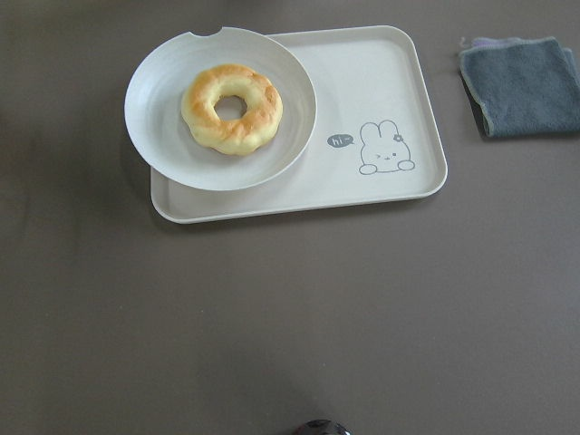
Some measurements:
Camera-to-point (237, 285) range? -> 407 millimetres
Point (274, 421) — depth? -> 366 millimetres
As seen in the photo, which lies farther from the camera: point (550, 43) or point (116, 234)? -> point (550, 43)
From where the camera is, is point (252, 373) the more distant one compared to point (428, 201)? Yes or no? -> no
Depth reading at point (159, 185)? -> 438 millimetres
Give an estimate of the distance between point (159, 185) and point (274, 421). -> 254 millimetres
